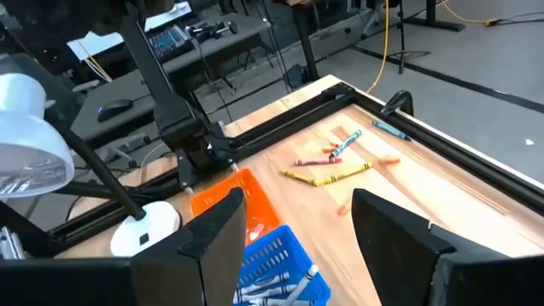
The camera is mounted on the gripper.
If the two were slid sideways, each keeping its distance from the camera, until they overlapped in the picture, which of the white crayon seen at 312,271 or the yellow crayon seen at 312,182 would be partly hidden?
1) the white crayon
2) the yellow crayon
2
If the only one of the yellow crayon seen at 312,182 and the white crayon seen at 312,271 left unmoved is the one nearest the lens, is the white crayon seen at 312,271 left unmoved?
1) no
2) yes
2
